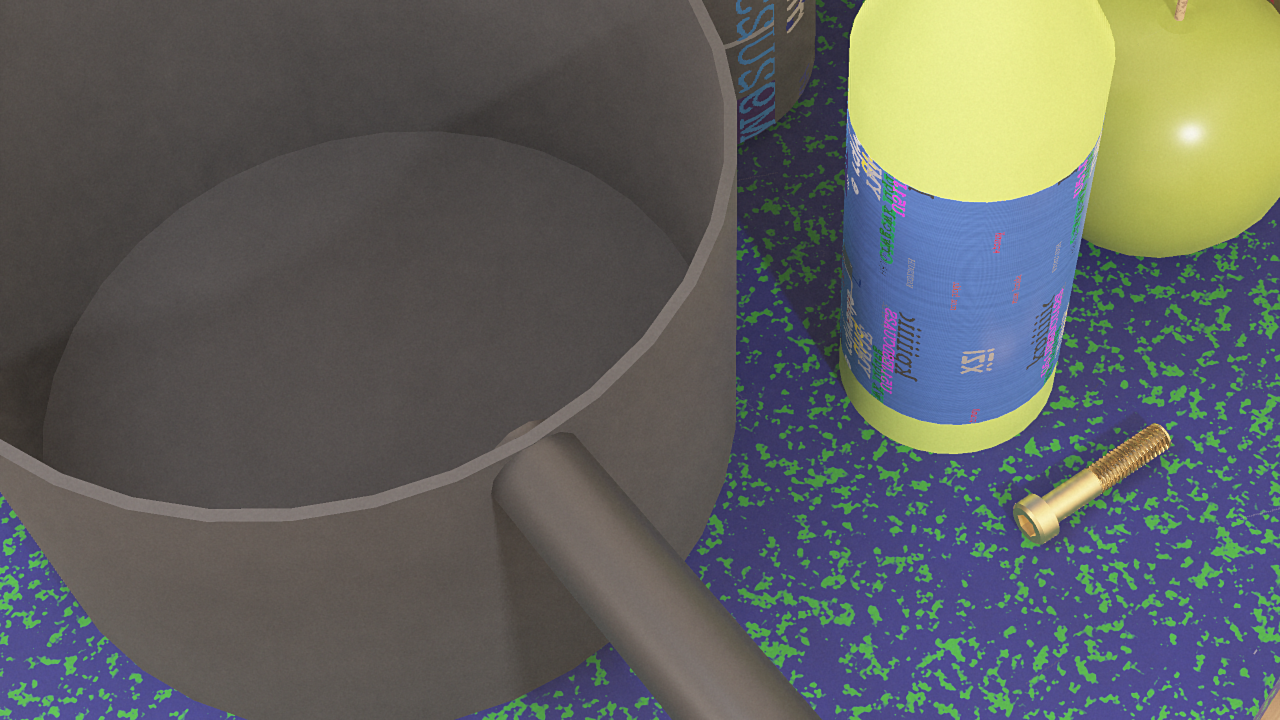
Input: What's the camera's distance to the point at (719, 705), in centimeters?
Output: 38 cm
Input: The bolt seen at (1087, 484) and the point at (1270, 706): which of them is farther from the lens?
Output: the point at (1270, 706)
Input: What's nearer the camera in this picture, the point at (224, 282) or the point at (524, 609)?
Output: the point at (524, 609)
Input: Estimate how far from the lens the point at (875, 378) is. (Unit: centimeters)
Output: 54 cm
